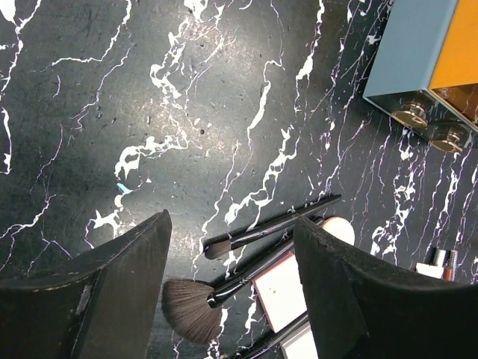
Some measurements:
> To bring the gold knob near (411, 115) and the gripper together by moving only the gripper, which way should it go in the camera view: right or left?
right
> From the camera's view, to which side is the gold knob displaced from the gripper, right or left?
right
